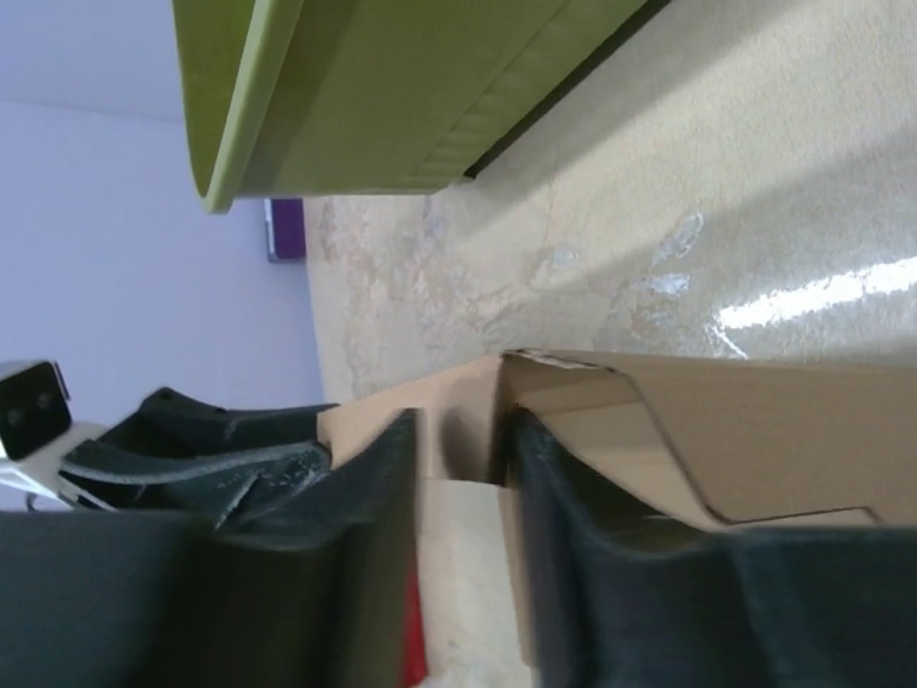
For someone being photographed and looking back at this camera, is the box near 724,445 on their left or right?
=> Left.
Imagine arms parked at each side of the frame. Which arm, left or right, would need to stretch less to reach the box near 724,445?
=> Right.
